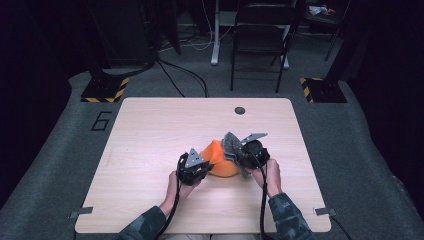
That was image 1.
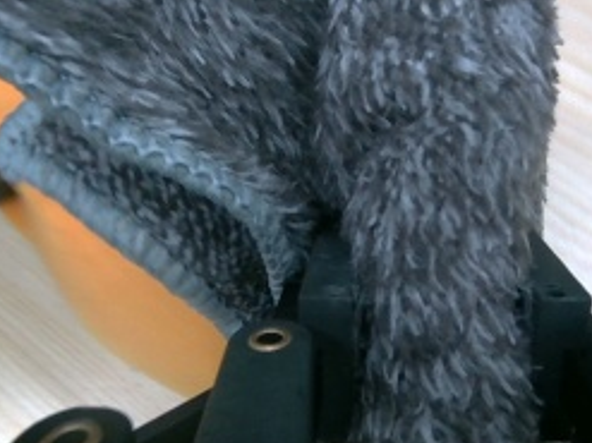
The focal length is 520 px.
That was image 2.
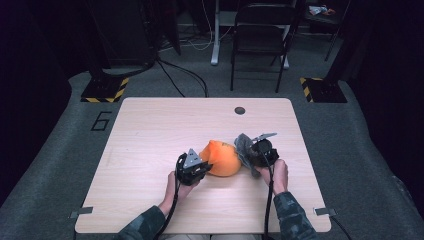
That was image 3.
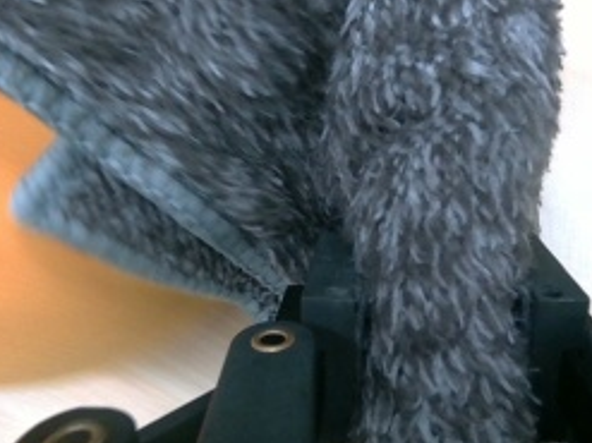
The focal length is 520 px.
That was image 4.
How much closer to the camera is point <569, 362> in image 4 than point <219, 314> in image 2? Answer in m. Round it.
0.03
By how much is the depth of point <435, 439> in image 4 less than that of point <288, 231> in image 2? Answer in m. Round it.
0.03
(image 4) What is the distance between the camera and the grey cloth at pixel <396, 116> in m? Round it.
0.08
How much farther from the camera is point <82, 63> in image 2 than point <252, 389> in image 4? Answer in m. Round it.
0.02
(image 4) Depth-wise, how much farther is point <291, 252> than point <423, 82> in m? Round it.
0.02
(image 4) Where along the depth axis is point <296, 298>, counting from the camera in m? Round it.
0.09
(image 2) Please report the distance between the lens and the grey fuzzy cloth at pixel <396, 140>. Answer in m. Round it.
0.08
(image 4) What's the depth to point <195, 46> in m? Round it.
0.09
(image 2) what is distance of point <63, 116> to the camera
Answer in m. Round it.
0.08
